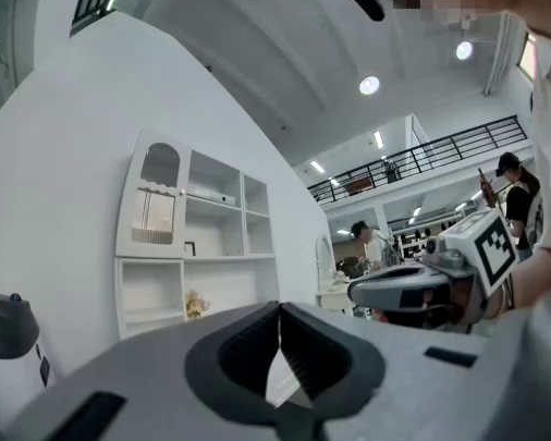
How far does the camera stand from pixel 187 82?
1.247m

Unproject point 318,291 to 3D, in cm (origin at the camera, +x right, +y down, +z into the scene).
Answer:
(58.9, 98.2, 212.2)

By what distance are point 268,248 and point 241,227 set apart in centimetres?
31.0

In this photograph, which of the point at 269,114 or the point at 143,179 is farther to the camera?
the point at 269,114

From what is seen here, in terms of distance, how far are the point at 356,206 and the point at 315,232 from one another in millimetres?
2688

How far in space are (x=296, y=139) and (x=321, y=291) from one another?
214.01 inches

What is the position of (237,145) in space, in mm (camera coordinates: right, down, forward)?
(-398, -791, 1628)

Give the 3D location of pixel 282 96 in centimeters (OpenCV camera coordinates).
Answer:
(18.9, -385.9, 439.8)

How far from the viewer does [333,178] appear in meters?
5.239

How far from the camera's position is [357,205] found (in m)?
4.486

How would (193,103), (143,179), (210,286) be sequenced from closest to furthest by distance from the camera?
(143,179), (210,286), (193,103)

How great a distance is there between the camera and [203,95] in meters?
1.377

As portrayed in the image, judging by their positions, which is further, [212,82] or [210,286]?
[212,82]

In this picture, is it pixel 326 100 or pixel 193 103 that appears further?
pixel 326 100

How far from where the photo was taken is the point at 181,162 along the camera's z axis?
2.631 ft

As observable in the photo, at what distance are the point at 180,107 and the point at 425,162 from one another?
19.154 ft

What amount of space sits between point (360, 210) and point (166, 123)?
15.598 feet

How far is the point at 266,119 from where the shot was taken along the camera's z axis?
5015 mm

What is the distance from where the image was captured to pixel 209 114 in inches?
54.97

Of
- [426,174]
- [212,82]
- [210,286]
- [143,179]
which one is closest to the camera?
[143,179]

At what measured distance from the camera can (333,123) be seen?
200.84 inches

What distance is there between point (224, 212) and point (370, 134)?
252.99 inches

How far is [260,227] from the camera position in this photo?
4.382 ft
